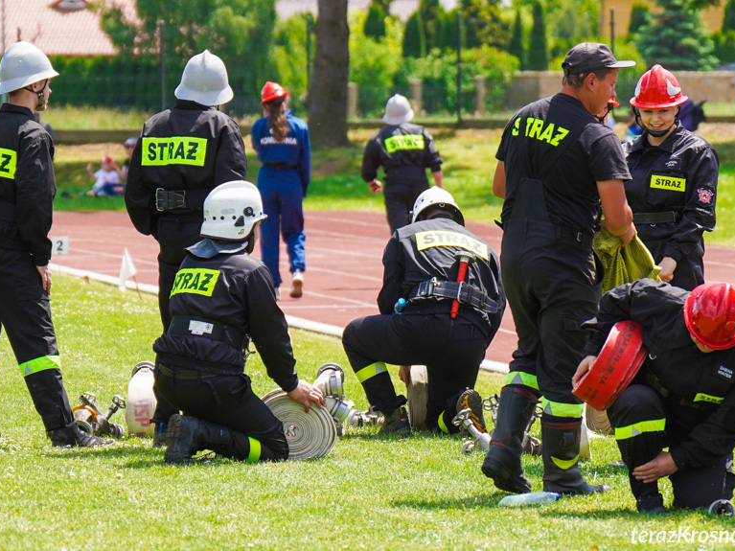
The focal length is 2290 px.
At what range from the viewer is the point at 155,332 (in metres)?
21.6

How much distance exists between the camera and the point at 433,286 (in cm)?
1444

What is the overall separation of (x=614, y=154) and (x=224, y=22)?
65660mm

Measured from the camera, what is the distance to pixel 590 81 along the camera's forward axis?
11.0 metres

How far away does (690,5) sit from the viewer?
61037 mm

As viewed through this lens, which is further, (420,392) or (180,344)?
(420,392)

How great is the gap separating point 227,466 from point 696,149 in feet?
12.3

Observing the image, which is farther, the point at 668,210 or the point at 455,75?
the point at 455,75

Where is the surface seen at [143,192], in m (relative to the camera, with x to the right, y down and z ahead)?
(-1.36, -0.51, 13.88)

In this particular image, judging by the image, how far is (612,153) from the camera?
35.0 ft

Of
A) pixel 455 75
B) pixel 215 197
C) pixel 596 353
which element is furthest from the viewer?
pixel 455 75

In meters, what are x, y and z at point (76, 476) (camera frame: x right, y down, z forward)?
(-1.47, 1.02, 11.53)

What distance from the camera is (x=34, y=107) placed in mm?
13843

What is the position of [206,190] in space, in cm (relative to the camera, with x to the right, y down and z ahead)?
(-97, -51, 1371)

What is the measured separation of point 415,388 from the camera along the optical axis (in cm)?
1463

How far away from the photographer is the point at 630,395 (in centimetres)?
1058

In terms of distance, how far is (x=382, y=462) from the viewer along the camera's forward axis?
12688mm

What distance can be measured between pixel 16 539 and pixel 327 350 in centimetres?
1101

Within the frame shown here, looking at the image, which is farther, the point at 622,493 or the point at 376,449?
the point at 376,449

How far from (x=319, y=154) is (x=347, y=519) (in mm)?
51986

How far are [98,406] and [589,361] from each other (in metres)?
6.12

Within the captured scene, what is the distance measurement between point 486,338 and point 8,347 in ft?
23.9

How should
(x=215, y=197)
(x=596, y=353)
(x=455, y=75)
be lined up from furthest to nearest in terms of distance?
(x=455, y=75)
(x=215, y=197)
(x=596, y=353)
